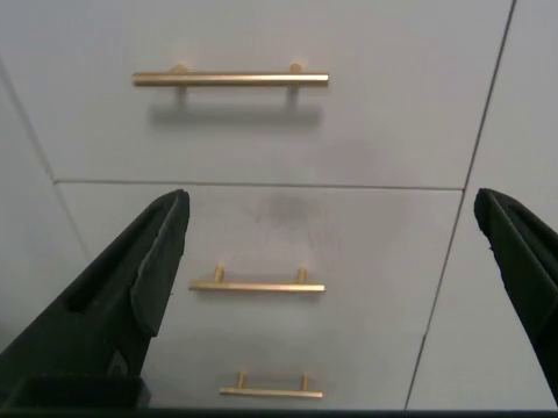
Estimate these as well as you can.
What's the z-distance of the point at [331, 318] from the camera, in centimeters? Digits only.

50.0

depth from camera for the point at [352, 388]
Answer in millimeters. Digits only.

618

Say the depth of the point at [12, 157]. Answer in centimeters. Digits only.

37.4

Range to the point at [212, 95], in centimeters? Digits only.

31.8

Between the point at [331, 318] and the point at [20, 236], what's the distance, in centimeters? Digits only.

38.3

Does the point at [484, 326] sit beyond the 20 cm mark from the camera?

Yes

